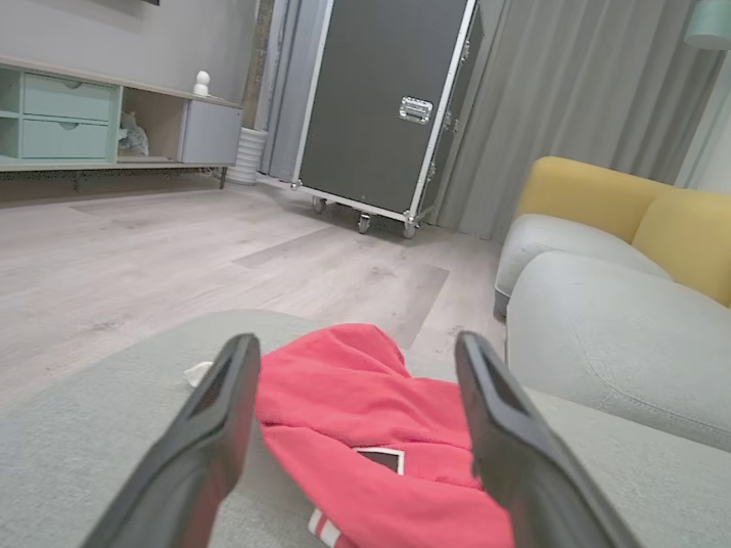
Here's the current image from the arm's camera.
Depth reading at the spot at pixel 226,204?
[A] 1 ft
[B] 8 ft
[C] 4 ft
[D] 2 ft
B
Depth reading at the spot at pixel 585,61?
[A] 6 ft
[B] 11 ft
B
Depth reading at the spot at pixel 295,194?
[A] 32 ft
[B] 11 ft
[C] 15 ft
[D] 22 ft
B
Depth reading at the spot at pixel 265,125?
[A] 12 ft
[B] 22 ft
A
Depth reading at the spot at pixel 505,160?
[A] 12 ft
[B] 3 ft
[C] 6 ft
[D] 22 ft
A
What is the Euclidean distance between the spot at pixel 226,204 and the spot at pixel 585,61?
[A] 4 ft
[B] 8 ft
B
